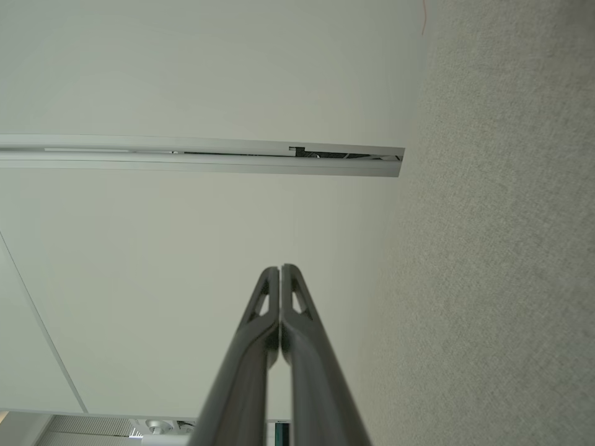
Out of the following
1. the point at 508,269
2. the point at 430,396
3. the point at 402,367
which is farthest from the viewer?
the point at 402,367

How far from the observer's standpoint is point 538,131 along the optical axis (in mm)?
176

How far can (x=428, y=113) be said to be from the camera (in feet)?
1.029

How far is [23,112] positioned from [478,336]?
734 mm

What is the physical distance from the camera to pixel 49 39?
1.543 ft

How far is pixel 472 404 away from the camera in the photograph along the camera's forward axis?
0.200m

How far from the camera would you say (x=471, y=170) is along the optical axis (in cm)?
23.2

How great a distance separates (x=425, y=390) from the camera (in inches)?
10.23

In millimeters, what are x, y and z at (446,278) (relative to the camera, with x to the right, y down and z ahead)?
(118, 44, 247)

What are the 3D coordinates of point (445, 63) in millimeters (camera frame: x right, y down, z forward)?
(132, -143, 290)

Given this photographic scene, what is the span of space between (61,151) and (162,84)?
243 mm

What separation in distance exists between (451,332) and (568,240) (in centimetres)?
11.1

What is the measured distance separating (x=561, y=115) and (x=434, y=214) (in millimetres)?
126

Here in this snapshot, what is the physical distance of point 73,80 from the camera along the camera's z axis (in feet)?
1.635

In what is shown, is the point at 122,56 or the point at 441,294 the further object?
the point at 122,56

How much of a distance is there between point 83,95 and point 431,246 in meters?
0.587

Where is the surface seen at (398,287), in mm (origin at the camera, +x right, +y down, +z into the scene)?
(112, 73, 344)

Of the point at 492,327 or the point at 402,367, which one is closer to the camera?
the point at 492,327

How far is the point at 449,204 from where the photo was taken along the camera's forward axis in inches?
10.10

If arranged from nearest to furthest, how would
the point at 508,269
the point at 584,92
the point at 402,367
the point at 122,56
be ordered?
1. the point at 584,92
2. the point at 508,269
3. the point at 402,367
4. the point at 122,56

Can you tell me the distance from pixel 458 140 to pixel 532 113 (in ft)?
0.234

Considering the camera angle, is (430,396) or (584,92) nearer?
(584,92)

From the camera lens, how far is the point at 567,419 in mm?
139
